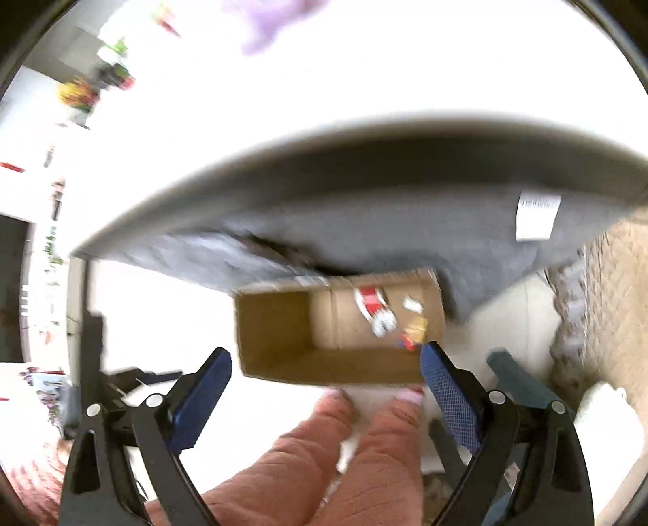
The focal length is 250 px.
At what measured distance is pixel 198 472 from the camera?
95.6cm

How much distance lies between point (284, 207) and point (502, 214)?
146 mm

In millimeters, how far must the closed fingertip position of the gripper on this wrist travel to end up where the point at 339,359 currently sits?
556

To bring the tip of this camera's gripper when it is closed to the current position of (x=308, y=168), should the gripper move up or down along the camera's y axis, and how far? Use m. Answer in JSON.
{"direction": "up", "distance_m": 0.082}

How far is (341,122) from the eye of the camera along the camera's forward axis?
0.065m

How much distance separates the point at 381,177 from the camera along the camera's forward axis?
10.3 cm

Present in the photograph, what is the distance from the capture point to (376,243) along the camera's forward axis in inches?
9.68

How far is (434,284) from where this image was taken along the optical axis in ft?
1.231

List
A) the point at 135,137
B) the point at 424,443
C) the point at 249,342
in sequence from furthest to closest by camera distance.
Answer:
the point at 424,443 > the point at 249,342 > the point at 135,137

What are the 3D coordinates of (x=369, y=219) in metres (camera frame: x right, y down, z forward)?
(0.030, -0.043, 0.169)

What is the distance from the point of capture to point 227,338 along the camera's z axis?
949 mm

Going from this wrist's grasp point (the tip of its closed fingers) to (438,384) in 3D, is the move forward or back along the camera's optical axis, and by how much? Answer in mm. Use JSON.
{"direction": "back", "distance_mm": 45}

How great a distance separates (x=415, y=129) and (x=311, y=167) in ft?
0.147

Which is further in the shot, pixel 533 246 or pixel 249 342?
pixel 249 342

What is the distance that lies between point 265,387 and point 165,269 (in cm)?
68.1

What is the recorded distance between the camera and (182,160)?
87 mm

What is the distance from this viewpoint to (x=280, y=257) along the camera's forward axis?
267 millimetres

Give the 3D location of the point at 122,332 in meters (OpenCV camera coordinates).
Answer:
(-1.417, 0.359, 1.272)

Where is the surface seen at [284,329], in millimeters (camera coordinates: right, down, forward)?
(-113, 131, 659)

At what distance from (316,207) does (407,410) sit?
2.219 ft

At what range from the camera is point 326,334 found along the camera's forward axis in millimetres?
798

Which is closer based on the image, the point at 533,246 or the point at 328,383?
the point at 533,246

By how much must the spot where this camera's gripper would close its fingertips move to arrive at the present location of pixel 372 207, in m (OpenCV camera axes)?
(0.027, -0.081, 0.015)

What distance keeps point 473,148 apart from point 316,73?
6.4 cm

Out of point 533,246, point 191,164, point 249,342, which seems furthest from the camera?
point 249,342

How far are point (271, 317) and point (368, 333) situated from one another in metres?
0.317

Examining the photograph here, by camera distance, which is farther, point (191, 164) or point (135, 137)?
point (135, 137)
